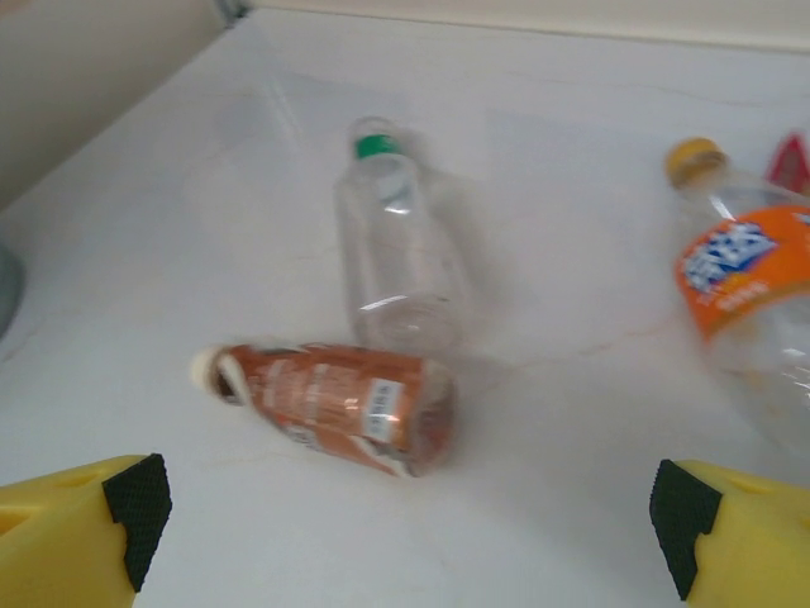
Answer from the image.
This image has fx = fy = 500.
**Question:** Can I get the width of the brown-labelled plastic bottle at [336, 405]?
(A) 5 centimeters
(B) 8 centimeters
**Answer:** A

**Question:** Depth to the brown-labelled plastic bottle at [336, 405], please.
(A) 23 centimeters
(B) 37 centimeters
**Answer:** A

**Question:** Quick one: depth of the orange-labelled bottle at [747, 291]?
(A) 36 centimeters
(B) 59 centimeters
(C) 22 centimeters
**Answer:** C

